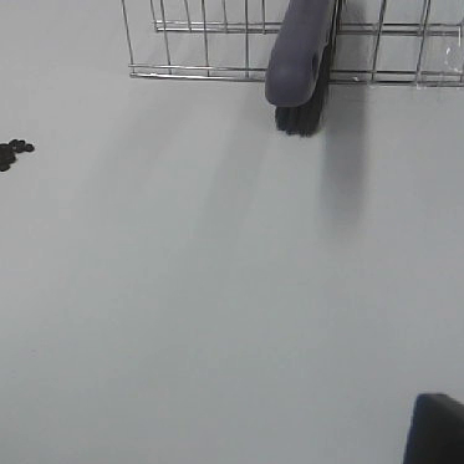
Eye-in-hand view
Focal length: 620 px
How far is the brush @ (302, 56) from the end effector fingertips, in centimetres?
28.8
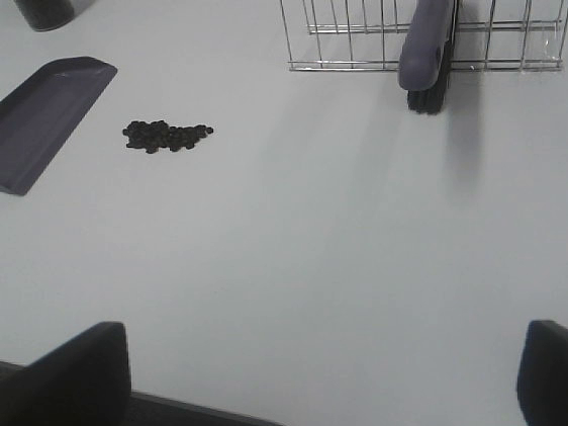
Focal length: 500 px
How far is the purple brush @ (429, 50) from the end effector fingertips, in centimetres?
29.1
